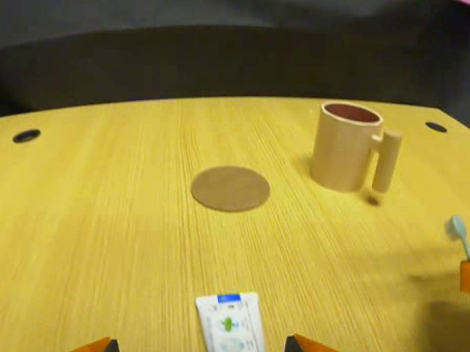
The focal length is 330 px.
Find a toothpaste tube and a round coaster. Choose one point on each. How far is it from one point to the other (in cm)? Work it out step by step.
Toothpaste tube: at (230, 311), depth ≈ 23.2 cm
Round coaster: at (230, 187), depth ≈ 37.5 cm
Offset across the image ≈ 11.7 cm
Depth offset = 37.5 − 23.2 = 14.3 cm
Straight-line distance = √(offset across the image² + depth offset²) = √(11.7² + 14.3²) = 18.5 cm
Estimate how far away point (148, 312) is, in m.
0.241
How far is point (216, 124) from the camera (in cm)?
52.6
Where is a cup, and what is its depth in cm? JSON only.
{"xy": [349, 137], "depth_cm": 31.8}
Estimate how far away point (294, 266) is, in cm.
27.7
